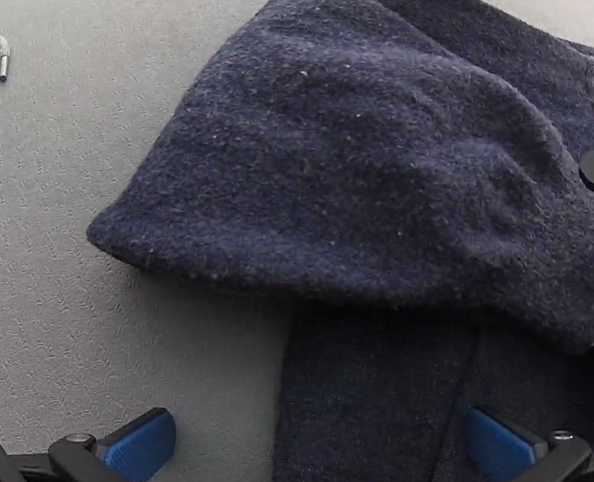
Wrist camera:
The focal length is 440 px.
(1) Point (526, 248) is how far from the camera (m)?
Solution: 0.14 meters
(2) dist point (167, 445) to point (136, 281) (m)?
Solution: 0.06 meters
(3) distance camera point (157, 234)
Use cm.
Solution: 13 centimeters
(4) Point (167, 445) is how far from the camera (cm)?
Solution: 12 centimeters
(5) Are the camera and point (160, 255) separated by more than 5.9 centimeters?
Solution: Yes
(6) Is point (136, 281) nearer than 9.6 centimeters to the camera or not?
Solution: No
